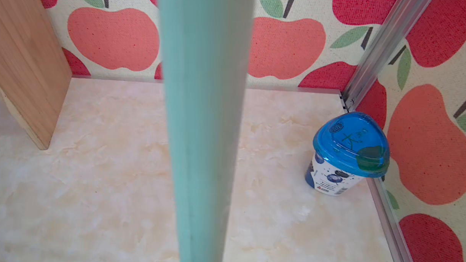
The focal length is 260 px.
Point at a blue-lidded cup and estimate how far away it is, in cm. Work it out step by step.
Position in the image: (349, 142)
Edges: (329, 121), (356, 182)
Apparent size = sqrt((356 - 329)**2 + (182 - 121)**2) = 67 px
True size ~ 9.3 cm
Depth = focal length * true size / apparent size = 260 * 9.3 / 67 = 36.1 cm
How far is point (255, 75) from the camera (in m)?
0.58
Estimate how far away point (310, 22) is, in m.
0.49
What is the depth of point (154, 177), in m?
0.44
